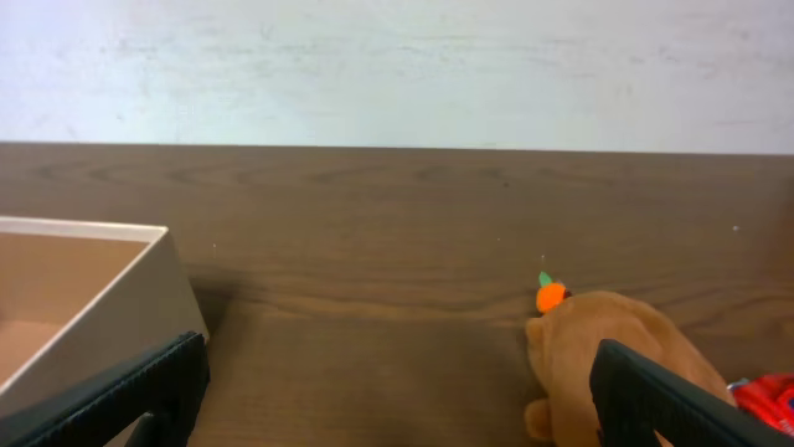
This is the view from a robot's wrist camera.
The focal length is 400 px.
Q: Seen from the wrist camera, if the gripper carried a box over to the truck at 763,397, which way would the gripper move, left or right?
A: right
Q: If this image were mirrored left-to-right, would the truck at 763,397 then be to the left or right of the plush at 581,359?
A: left
